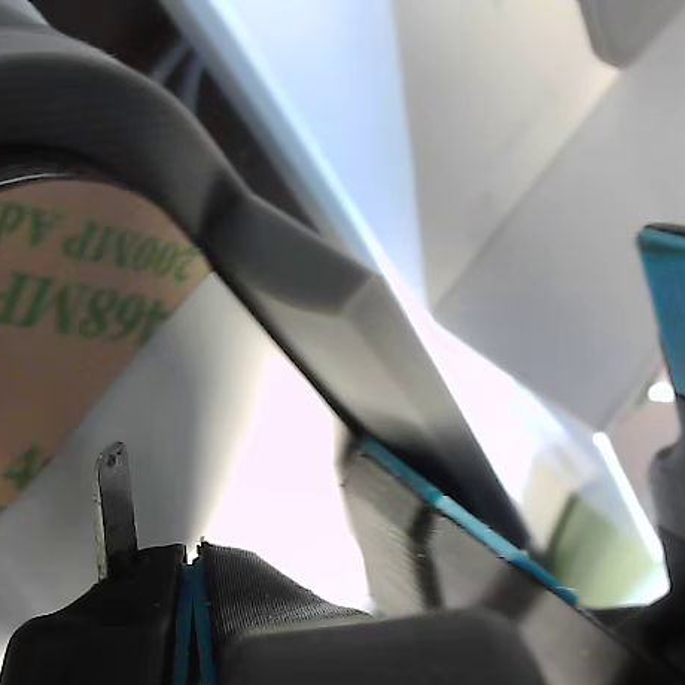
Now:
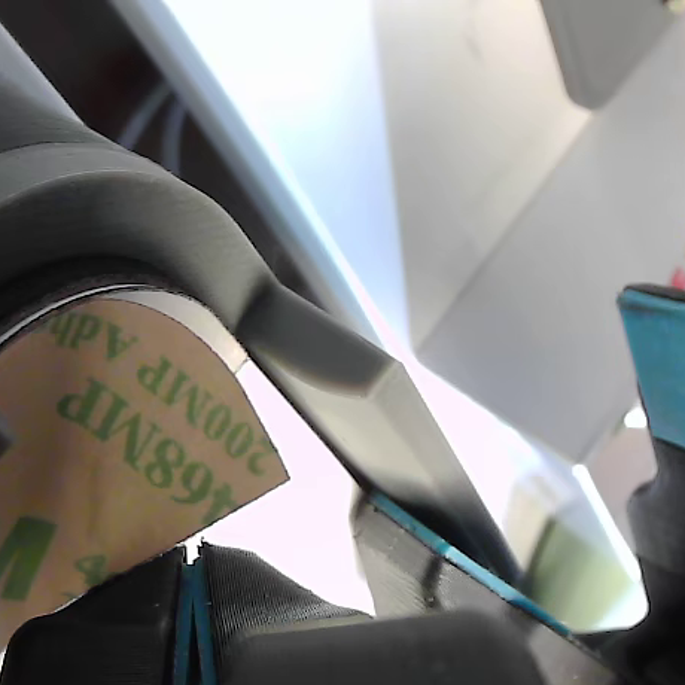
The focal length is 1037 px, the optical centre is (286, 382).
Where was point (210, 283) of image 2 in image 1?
[167, 184]
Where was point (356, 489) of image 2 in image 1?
[344, 432]
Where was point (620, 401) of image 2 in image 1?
[643, 368]
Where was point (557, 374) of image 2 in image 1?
[579, 338]
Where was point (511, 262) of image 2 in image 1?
[533, 222]
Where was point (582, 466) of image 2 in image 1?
[604, 435]
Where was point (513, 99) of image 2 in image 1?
[535, 51]
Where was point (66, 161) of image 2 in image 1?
[1, 42]
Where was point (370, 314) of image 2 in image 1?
[383, 270]
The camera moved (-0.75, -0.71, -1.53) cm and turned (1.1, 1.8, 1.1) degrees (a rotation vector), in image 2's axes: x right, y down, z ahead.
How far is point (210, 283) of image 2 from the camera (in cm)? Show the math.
In image 1: (167, 184)
Lens distortion: small
With the camera's turn undone = (167, 184) rotated by (-1.1, -1.8, -1.1) degrees = (131, 206)
Shift in x = 131 − 210 = -79 px
Pixels from centre = 131 − 286 = -155 px
Depth = (focal length × move right − pixels from centre × move ahead) / shift = (1037 × (-0.75) − (-155) × (-1.53)) / (-79) = (-777.75 − 237.15) / (-79) = -1014.9 / (-79) = 12.8 cm
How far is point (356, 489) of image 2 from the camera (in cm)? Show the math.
In image 1: (344, 432)
Lens distortion: small
With the camera's turn undone = (344, 432) rotated by (-1.1, -1.8, -1.1) degrees = (313, 451)
Shift in x = 313 − 356 = -43 px
Pixels from centre = 313 − 286 = 27 px
Depth = (focal length × move right − pixels from centre × move ahead) / shift = (1037 × (-0.75) − 27 × (-1.53)) / (-43) = (-777.75 − (-41.31)) / (-43) = -736.44 / (-43) = 17.1 cm
